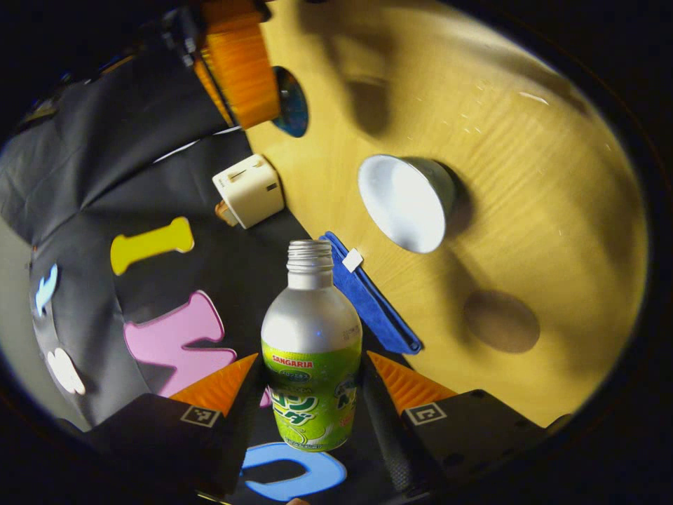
(1) I'd like the distance from the camera to point (x=413, y=280). Use cm.
Solution: 24.0
(2) Say which is more distant from the camera: point (x=327, y=252) or point (x=328, y=336).
Solution: point (x=327, y=252)
(3) Checking: how far is the white teacup at (x=406, y=203) from my camera right now, in cm?
Solution: 10.8
(4) Does the camera see point (x=313, y=116) at a greater distance than point (x=439, y=163)? Yes or no?
Solution: Yes.
